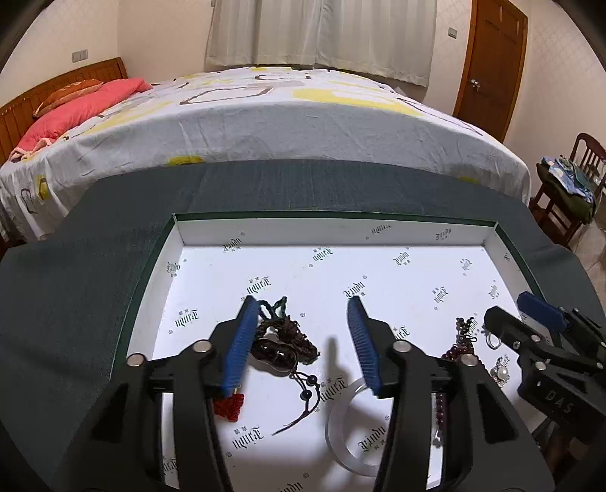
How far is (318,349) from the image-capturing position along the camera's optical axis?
5.40 inches

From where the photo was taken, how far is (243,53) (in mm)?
1189

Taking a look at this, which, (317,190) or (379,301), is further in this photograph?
(317,190)

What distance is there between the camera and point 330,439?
0.308 ft

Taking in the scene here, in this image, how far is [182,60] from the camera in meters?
1.179

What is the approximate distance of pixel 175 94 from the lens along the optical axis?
0.559m

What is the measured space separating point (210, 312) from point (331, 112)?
34.4cm

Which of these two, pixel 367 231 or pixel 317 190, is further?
pixel 317 190

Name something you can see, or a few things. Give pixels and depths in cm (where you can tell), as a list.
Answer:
- dark green tabletop (76, 288)
- white box (379, 233): 19.6 cm
- braided cord bracelet (282, 341)
- white bangle (347, 428)

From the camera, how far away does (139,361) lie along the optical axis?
0.061m

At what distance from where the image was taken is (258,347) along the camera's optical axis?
0.121m

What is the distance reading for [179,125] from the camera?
1.104 ft

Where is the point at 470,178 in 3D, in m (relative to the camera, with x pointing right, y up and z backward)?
(0.360, 0.142, -0.393)

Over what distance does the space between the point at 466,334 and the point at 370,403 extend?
9.1cm

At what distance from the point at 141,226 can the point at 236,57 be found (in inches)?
65.28

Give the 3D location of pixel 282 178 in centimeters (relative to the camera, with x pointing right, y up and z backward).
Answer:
(-2.9, 9.1, -31.0)

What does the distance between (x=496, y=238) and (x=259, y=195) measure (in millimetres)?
286

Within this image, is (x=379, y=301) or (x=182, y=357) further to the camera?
(x=379, y=301)
